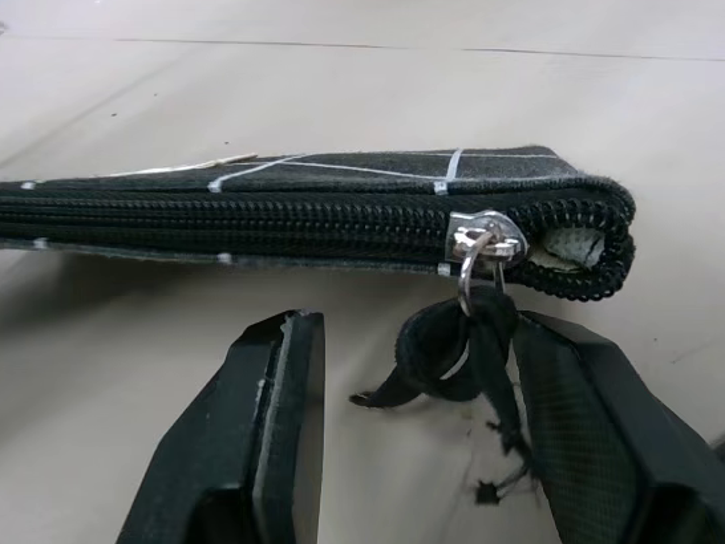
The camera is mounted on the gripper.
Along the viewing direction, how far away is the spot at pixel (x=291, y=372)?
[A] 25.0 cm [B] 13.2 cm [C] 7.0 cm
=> [C]
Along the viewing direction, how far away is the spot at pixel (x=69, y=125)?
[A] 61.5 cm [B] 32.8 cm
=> [B]
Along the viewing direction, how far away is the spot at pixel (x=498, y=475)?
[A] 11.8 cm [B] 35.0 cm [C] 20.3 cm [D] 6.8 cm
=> [A]
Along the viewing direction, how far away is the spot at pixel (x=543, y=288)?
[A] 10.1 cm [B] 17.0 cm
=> [A]
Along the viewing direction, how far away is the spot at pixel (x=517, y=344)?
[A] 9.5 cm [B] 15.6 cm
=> [A]
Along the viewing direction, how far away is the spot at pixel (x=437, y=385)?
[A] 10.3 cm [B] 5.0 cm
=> [A]
